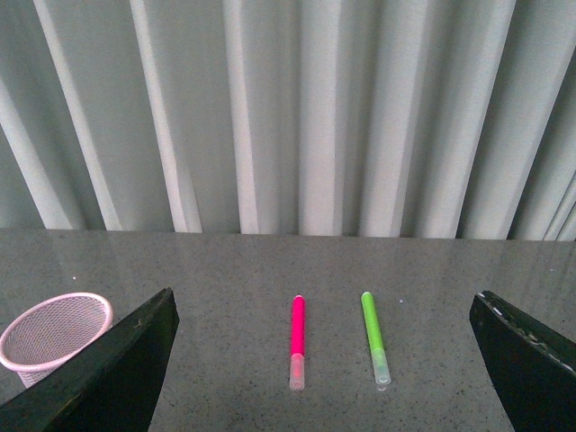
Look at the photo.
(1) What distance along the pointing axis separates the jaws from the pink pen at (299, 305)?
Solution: 11 inches
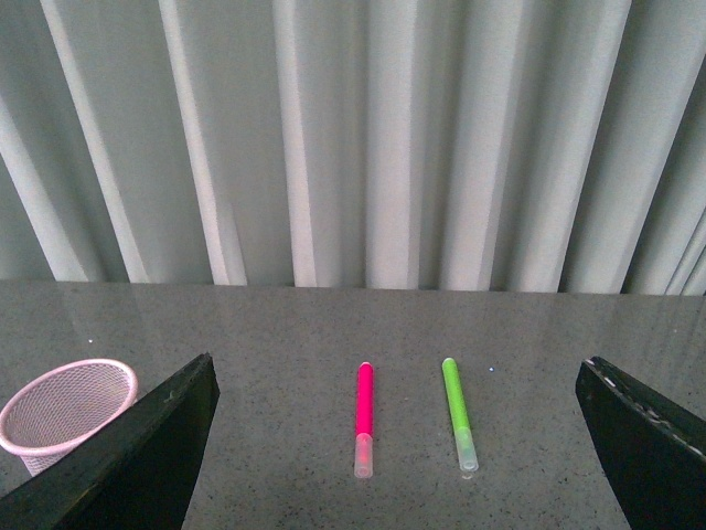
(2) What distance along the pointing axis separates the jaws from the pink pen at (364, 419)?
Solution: 8 inches
